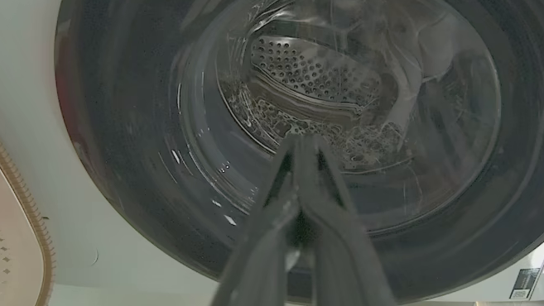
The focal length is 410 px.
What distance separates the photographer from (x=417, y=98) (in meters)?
0.38

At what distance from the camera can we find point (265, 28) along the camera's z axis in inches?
13.97

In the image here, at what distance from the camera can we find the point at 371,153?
43.5 centimetres

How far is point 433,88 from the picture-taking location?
1.201ft

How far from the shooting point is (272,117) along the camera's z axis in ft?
1.42

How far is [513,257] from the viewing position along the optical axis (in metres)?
0.40

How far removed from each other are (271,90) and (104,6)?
0.17m

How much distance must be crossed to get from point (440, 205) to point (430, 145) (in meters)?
0.07

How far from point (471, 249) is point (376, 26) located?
0.834 feet

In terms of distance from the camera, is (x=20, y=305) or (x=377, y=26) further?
(x=20, y=305)

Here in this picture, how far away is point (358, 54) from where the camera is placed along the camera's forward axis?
0.37m

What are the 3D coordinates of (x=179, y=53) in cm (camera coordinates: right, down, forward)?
(-7.9, -8.6, 35.1)

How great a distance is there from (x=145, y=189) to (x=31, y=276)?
0.18m

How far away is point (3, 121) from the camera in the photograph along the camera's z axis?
1.386 feet

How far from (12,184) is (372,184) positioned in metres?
0.38

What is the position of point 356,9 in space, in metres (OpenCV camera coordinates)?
(0.071, -0.120, 0.330)

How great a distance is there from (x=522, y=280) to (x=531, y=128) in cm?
25.7

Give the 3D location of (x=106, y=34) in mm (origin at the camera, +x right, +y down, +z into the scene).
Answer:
(-131, -95, 325)

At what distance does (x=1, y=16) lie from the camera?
35.6cm

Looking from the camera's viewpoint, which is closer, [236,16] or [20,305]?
[236,16]
